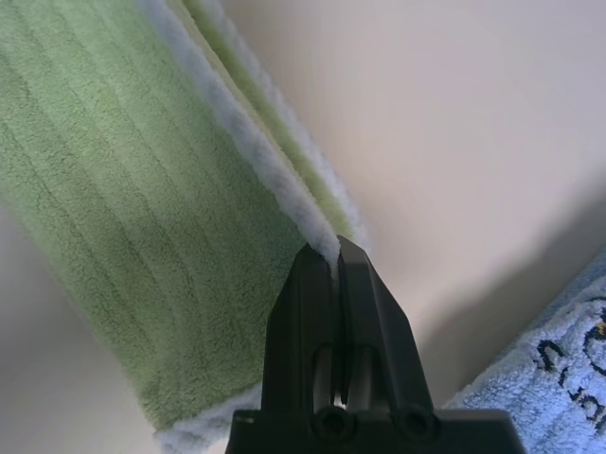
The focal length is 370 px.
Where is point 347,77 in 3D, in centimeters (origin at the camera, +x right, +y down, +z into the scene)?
(2.3, -6.8, 16.8)

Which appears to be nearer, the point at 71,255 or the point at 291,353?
the point at 291,353

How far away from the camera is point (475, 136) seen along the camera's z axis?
18.0 cm

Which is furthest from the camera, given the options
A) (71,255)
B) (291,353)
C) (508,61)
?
(508,61)

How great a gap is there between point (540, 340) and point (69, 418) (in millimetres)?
199

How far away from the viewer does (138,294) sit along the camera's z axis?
138mm

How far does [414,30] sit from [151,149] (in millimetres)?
135

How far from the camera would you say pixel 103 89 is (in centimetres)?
14.2

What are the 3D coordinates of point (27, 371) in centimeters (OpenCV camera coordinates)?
(-10.1, 5.4, 13.7)

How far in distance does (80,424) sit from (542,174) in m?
0.236

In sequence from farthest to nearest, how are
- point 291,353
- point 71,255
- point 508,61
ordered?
1. point 508,61
2. point 71,255
3. point 291,353

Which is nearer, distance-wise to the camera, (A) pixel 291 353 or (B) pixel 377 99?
(A) pixel 291 353

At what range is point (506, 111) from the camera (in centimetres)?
18.5

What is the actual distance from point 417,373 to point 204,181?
10.3 cm

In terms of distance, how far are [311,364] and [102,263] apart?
9.7 centimetres

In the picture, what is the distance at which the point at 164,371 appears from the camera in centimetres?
13.6

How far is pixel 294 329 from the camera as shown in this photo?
87mm

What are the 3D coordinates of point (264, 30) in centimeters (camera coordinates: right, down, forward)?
(-1.4, -8.5, 16.0)

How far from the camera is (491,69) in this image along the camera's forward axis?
0.185m

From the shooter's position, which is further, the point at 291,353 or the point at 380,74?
the point at 380,74

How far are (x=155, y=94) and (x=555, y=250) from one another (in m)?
0.204

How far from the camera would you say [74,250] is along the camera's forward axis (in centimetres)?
13.6

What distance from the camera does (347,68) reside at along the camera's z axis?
16.8 centimetres
